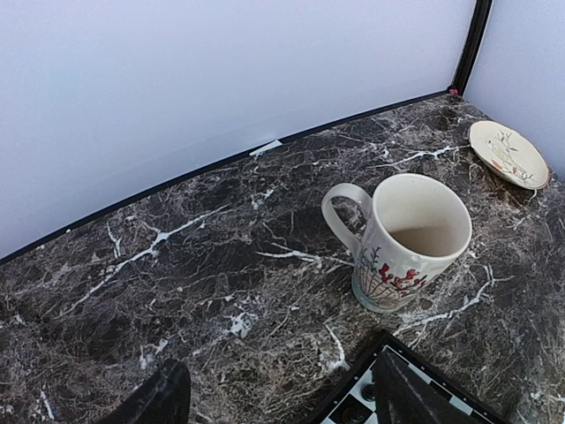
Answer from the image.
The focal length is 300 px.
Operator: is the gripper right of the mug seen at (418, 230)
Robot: no
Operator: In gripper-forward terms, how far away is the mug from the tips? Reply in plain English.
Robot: About 190 millimeters.
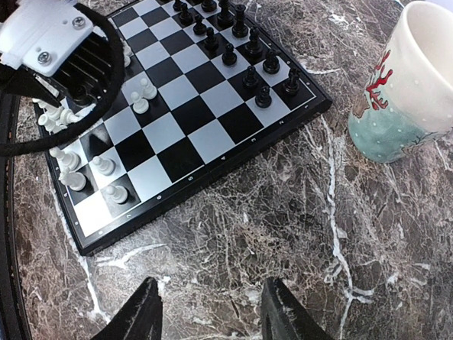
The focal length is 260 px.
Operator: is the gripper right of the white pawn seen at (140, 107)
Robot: yes
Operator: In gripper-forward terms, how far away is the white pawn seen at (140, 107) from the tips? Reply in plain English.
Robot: About 178 millimeters.
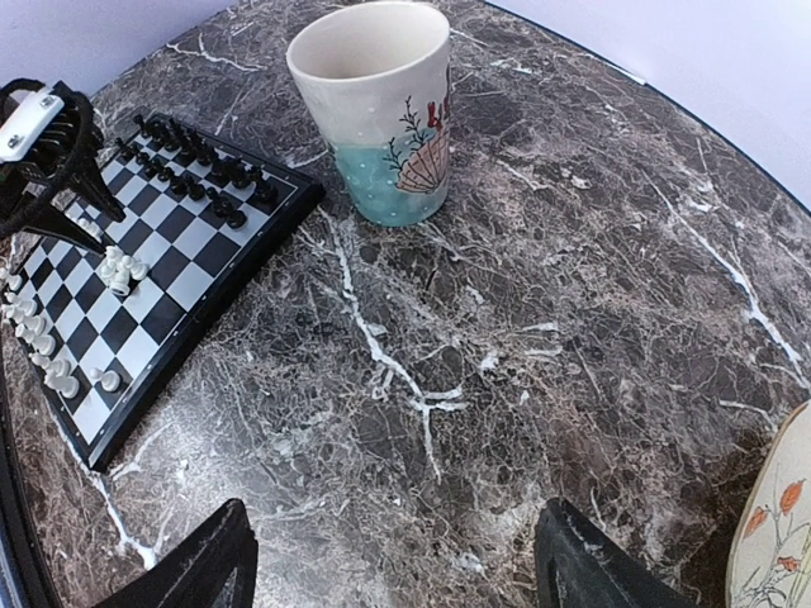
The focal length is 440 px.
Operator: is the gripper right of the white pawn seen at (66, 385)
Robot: yes
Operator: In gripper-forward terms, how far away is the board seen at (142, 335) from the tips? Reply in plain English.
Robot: About 189 millimeters.
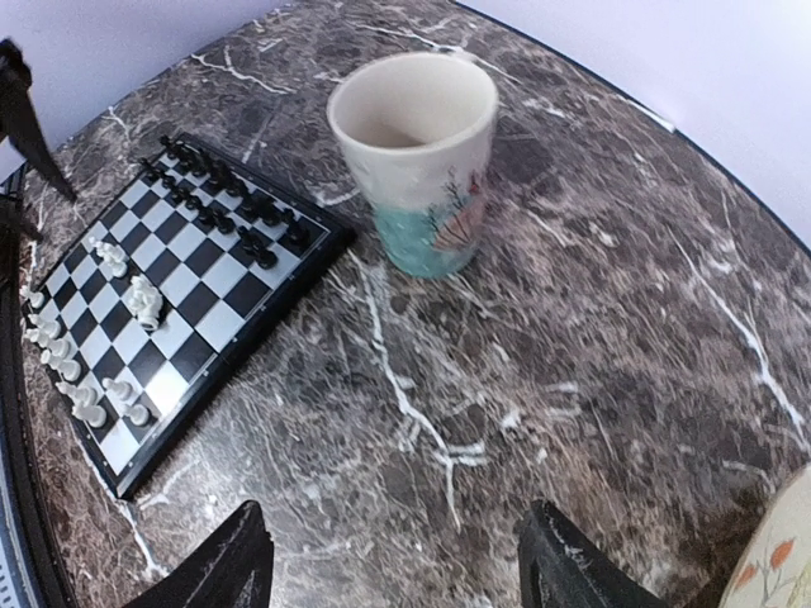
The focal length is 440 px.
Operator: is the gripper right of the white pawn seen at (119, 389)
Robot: yes
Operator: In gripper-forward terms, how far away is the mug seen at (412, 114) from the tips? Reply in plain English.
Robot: About 229 millimeters.
